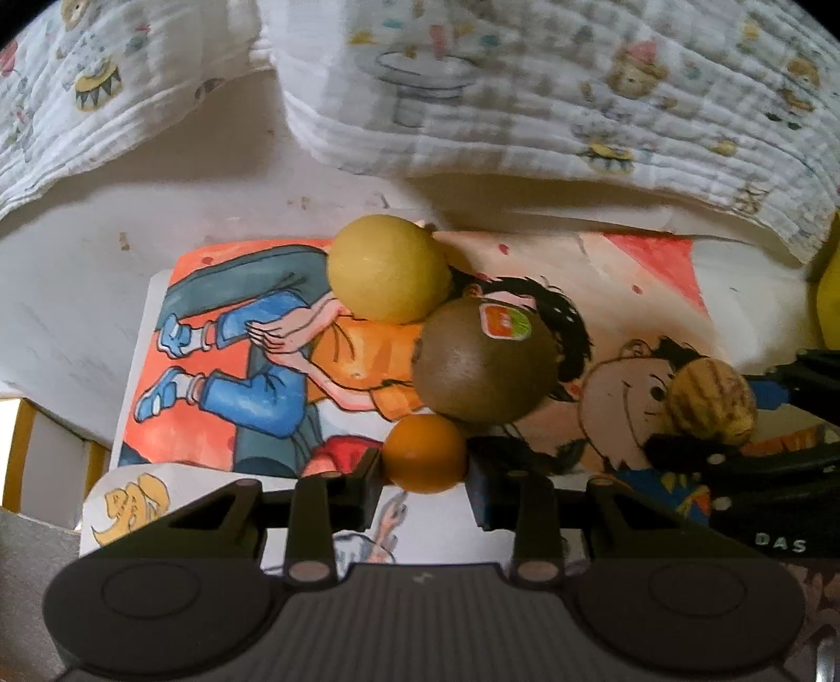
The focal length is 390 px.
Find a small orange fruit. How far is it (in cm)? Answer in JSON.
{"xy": [424, 450], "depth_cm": 14.2}
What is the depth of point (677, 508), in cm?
15.8
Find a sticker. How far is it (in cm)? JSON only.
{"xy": [500, 320], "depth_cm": 15.5}
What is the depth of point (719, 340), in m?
0.214
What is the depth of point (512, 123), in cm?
12.7
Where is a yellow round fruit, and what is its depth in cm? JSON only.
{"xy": [386, 266], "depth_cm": 17.6}
